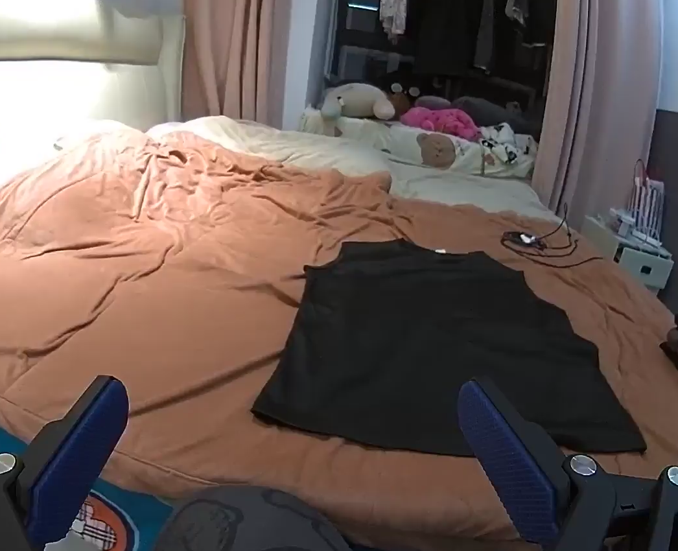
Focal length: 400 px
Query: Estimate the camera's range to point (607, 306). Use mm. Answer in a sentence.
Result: The distance from the camera to point (607, 306) is 731 millimetres.
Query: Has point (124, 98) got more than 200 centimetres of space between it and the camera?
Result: nope
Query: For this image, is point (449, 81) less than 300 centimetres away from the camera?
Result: yep
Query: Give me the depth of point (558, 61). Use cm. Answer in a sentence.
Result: The camera is separated from point (558, 61) by 147.2 centimetres.
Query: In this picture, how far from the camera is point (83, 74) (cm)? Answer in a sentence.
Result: Relative to the camera, point (83, 74) sits at a depth of 100.5 centimetres.
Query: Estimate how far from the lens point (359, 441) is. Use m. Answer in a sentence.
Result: From the viewpoint of this photo, point (359, 441) is 0.347 metres away.
